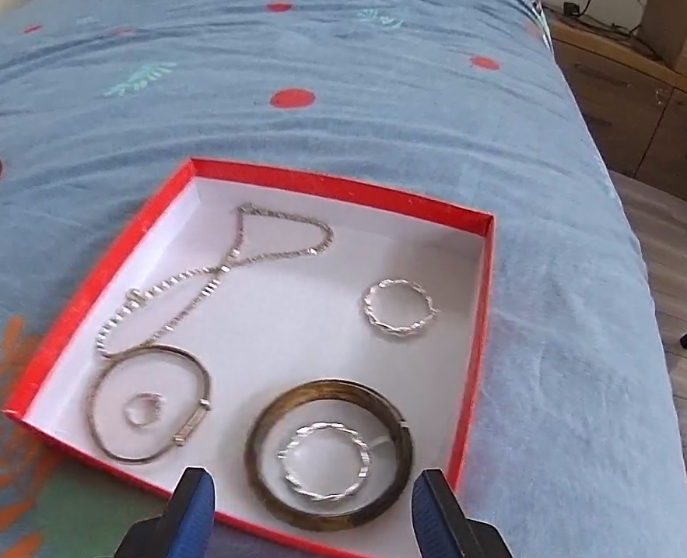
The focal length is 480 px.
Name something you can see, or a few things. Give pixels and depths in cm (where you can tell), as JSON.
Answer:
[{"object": "twisted hoop", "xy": [324, 461]}, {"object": "thin bangle", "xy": [145, 401]}, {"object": "red box", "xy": [481, 324], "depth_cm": 22.9}, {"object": "silver chain", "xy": [217, 277]}, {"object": "blue bedspread", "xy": [380, 83], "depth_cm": 50.4}]

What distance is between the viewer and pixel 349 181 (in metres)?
0.295

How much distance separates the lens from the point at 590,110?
1.313m

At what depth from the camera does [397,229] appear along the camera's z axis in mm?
304

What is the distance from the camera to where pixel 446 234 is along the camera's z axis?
29.3 cm

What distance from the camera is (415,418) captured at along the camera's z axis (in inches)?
8.86

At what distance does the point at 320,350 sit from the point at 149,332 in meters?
0.099

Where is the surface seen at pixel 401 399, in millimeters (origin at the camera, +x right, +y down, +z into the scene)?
(29, 59, 233)

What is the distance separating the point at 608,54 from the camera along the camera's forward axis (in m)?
1.175

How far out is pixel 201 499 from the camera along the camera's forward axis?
0.097 metres

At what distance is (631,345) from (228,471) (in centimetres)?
26.6

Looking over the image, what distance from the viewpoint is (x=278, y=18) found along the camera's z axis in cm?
67.6

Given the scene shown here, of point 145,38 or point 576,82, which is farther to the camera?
point 576,82

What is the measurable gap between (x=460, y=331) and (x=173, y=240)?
0.194 meters

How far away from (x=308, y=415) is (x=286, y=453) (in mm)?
22

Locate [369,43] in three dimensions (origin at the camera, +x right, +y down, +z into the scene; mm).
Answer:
(40, -326, 607)

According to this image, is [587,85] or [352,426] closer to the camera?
[352,426]

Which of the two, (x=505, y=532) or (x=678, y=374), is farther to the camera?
(x=678, y=374)
